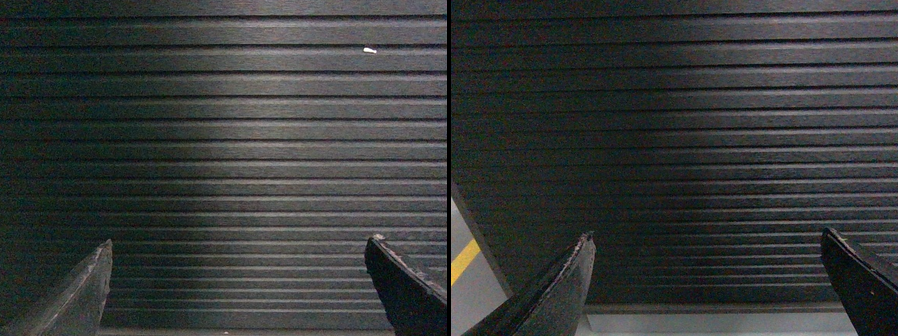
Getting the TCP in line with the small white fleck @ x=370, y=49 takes 131 millimetres to the right and 33 millimetres up.
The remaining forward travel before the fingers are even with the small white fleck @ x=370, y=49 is 219 millimetres.
